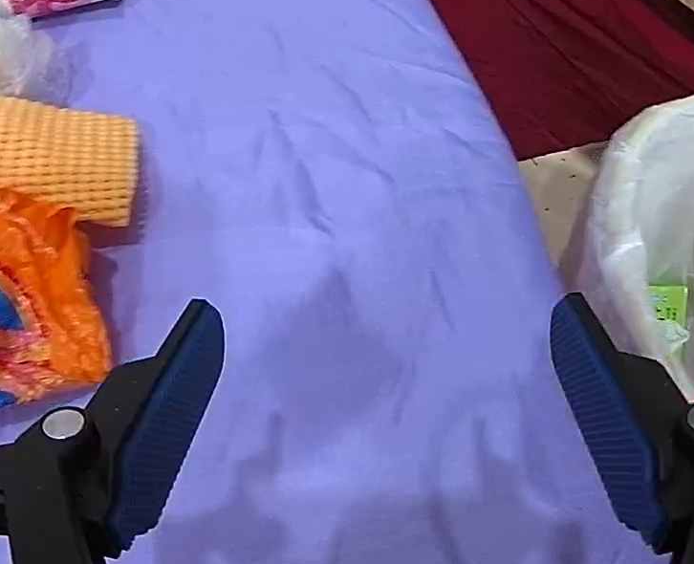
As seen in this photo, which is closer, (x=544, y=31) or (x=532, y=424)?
(x=532, y=424)

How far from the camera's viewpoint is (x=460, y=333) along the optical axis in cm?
25.0

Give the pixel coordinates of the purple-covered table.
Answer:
(306, 139)

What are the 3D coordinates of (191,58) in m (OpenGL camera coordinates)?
(-0.092, 0.125, -0.313)

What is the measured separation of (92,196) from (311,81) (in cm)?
14.1

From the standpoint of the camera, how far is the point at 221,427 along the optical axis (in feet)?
0.733

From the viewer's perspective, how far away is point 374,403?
233 millimetres

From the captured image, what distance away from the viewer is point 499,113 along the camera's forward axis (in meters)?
0.721

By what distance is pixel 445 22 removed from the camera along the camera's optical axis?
68.4 cm

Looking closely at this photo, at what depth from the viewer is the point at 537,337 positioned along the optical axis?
251mm

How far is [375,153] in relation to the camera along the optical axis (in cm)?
29.1

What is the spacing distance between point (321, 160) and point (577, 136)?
0.472 meters

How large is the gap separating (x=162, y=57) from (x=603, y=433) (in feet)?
1.016

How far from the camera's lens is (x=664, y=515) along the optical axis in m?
0.067

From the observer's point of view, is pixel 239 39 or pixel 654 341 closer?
pixel 654 341

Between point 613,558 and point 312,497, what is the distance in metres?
0.124

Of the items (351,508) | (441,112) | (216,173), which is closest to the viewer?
(351,508)

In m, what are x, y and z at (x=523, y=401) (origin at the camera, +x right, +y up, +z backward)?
(0.072, -0.052, -0.237)

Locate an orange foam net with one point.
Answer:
(19, 144)
